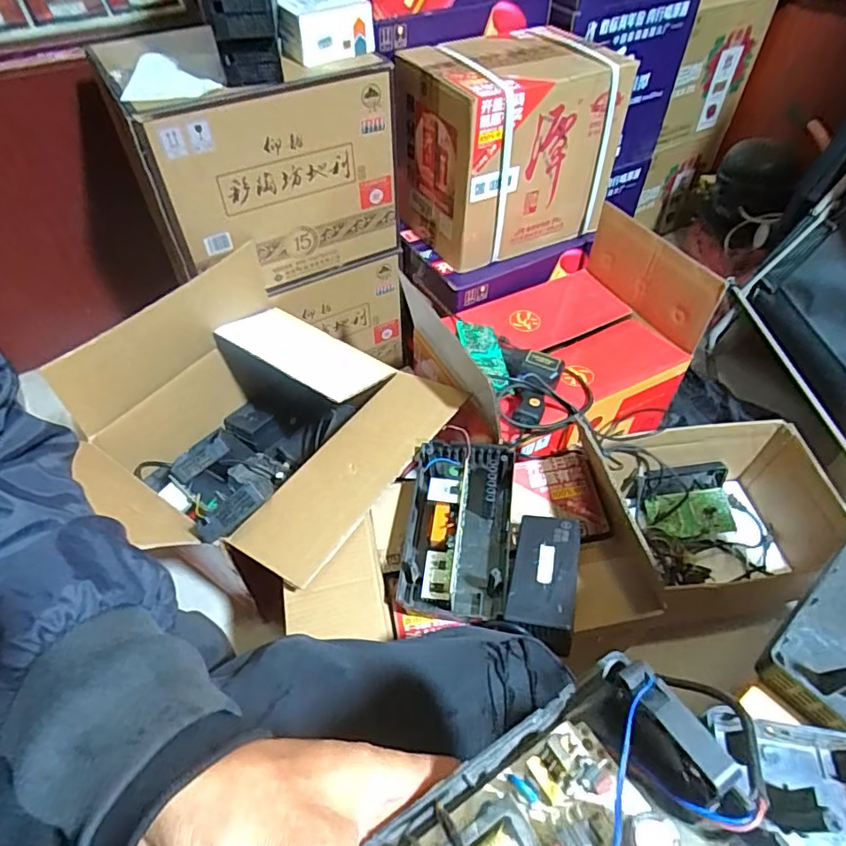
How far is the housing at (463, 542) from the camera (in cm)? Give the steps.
Opposite edges: (472, 443), (449, 620)
Physical size ≈ 22.0 cm
Apparent size = √((472 − 449)² + (620 − 443)²) = 178 px
Focal length ≈ 550 px
Depth = focal length × physical size ÷ apparent size = 550 × 22.0 ÷ 178 = 68.0 cm
